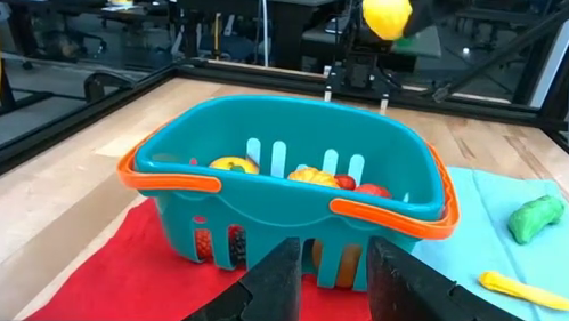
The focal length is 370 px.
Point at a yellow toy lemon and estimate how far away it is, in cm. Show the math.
Pixel: (385, 3)
Edges: (366, 22), (408, 1)
Span in the image = √((408 − 366)² + (22 − 1)²) = 47 px
True span ≈ 4.6 cm
Distance from the camera = focal length × true span / span in the image = 370 × 4.6 / 47 = 36.2 cm
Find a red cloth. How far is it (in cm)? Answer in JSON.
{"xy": [135, 285], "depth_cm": 27.3}
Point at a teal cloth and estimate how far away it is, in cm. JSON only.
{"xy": [566, 263], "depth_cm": 34.8}
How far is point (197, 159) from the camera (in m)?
0.348
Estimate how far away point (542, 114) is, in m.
0.698
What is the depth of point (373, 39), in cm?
65.9
